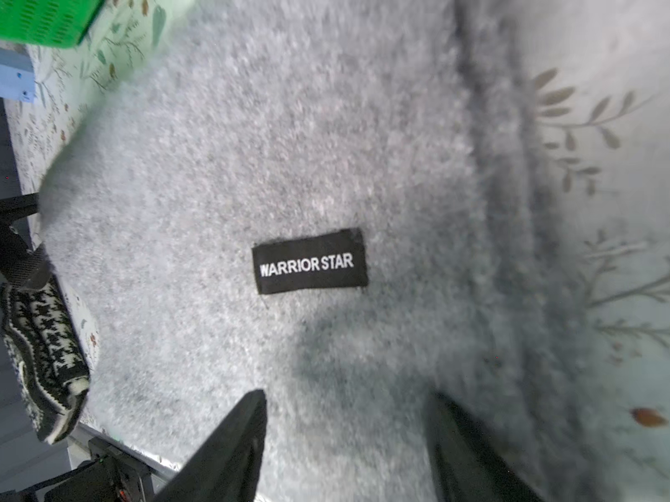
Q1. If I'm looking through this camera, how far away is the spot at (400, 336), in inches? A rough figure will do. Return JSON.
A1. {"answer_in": 4}

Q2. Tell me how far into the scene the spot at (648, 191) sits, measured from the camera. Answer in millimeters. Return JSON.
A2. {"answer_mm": 76}

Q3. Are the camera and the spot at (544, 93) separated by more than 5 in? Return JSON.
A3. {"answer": false}

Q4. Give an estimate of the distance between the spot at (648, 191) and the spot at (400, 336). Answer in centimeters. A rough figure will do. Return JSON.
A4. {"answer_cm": 8}

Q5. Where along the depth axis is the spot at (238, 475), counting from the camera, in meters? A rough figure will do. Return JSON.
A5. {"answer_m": 0.08}

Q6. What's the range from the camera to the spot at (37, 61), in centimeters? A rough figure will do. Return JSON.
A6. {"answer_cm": 41}

